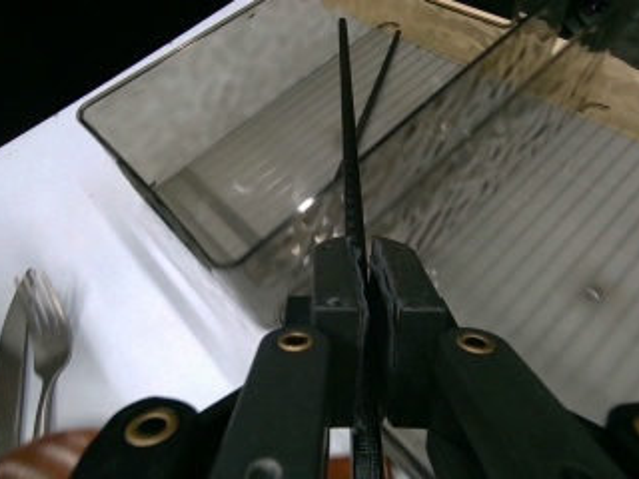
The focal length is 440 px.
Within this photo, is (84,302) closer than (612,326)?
No

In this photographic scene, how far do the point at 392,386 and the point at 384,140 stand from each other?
143mm

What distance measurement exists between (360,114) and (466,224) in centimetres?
11.9

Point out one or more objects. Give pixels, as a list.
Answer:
- black chopstick (348,128)

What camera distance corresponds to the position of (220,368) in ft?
0.76

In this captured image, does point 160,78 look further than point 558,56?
Yes

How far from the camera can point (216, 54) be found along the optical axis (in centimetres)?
29.2

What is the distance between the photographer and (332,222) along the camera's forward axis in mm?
203

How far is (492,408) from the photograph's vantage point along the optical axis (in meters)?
0.06

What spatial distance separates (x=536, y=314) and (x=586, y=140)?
0.416 ft

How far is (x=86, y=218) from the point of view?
1.020 feet

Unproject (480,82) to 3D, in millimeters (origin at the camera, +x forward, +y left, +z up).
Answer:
(232, -86, 84)

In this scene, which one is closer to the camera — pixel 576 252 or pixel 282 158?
pixel 576 252

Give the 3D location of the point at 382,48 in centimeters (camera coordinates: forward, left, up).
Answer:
(35.6, -5.2, 15.7)

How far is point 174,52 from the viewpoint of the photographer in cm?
26.9

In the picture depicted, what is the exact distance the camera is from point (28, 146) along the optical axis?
0.37 meters

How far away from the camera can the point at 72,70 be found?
420 millimetres

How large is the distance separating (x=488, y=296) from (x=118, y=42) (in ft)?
1.39
